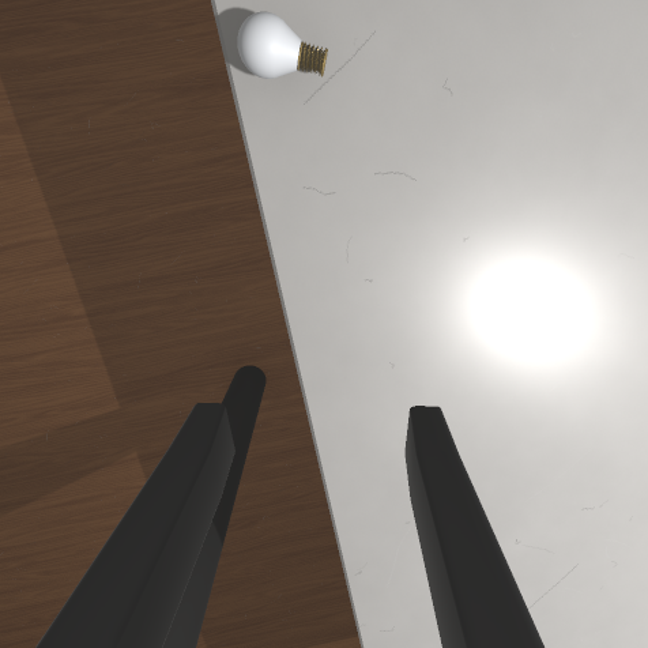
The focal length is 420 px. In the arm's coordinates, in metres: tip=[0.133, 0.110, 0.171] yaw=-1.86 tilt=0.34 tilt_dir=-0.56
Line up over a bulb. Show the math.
Bulb: pixel (275, 48)
Going straight down, the gripper lands at: (315, 326)
Offset right in the image ≈ -0.016 m
Offset up in the image ≈ 0.130 m
Image right, in the arm's axes = (cos(yaw), sin(yaw)) = (cos(-1.86), sin(-1.86)) = (-0.285, -0.958)
Image up, in the arm's axes = (-sin(yaw), cos(yaw)) = (0.958, -0.285)
Move = offset right · image right + offset up · image up = -0.016 · (-0.285, -0.958) + 0.130 · (0.958, -0.285) = (0.129, -0.022) m
New position = tip + move = (0.133, 0.110) + (0.129, -0.022) = (0.262, 0.088) m
Distance to move = √(0.129² + (-0.022)²) = 0.131 m
Lined up before the move (within 0.02 m)? 0.131 ≥ 0.02, so no
